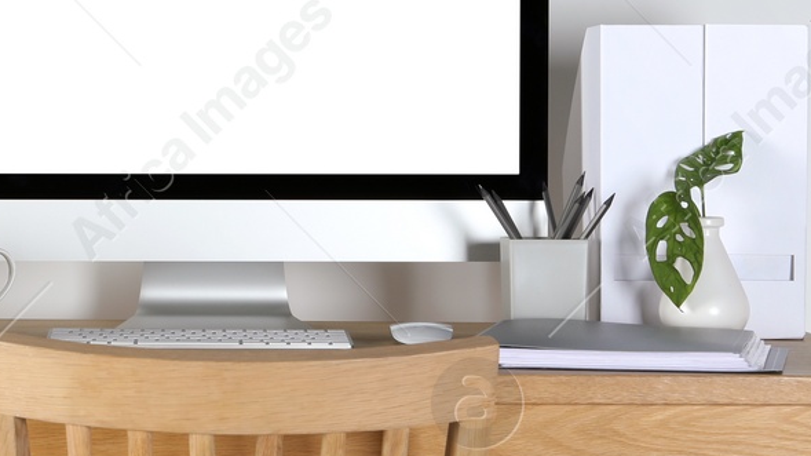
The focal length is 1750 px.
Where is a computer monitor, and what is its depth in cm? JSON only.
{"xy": [212, 33], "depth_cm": 174.5}
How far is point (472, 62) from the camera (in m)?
1.744
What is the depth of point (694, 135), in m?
1.752
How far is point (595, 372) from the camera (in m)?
1.523
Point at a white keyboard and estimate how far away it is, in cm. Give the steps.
Position in the image: (205, 338)
Opposite edges: (51, 335), (353, 342)
Size in pixels = √((353 − 51)² + (342 − 335)²) = 302 px
Real size ≈ 27.7 cm
Depth = focal length × real size ÷ size in pixels = 1750 × 27.7 ÷ 302 = 160.5 cm
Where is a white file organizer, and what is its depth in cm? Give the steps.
Position in the image: (676, 120)
Opposite edges: (653, 26), (763, 335)
Size in pixels = √((763 − 653)² + (335 − 26)²) = 328 px
Real size ≈ 32.8 cm
Depth = focal length × real size ÷ size in pixels = 1750 × 32.8 ÷ 328 = 175.0 cm
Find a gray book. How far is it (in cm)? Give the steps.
Position in the image: (632, 346)
Opposite edges: (488, 335), (782, 356)
Size in pixels = √((782 − 488)² + (356 − 335)²) = 295 px
Real size ≈ 25.9 cm
Depth = focal length × real size ÷ size in pixels = 1750 × 25.9 ÷ 295 = 153.6 cm
